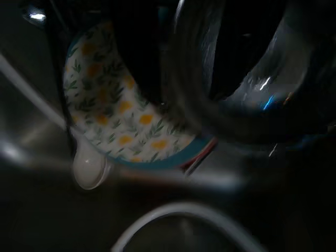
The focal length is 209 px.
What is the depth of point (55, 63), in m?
0.280
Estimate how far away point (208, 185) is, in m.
0.319
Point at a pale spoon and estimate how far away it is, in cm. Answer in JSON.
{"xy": [90, 169], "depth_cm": 32.7}
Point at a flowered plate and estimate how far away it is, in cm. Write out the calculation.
Location: (115, 115)
Edge pixels: (69, 46), (172, 166)
Apparent span = √((172 − 69)² + (166 − 46)²) = 158 px
True span ≈ 19.8 cm
Depth = focal length × true span ÷ apparent span = 209 × 19.8 ÷ 158 = 26.2 cm
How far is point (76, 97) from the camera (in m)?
0.267
